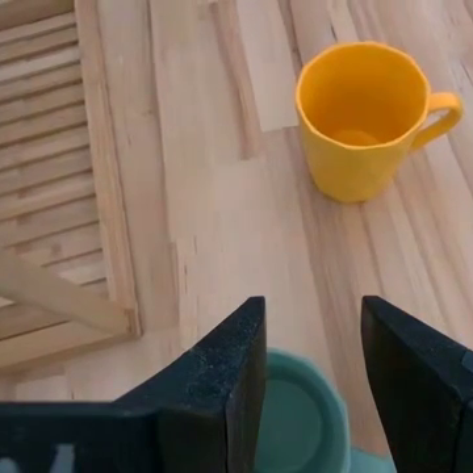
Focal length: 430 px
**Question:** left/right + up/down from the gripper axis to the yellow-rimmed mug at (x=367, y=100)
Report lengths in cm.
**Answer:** 6.1 cm right, 4.0 cm up

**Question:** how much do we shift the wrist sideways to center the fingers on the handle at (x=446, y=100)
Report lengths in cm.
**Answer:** 10.6 cm right

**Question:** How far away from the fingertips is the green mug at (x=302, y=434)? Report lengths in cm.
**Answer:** Approx. 21.9 cm

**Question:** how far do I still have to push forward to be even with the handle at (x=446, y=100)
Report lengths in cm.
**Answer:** Approx. 21.4 cm

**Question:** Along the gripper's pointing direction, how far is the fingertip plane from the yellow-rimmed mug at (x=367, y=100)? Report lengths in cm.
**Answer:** Approx. 26.2 cm

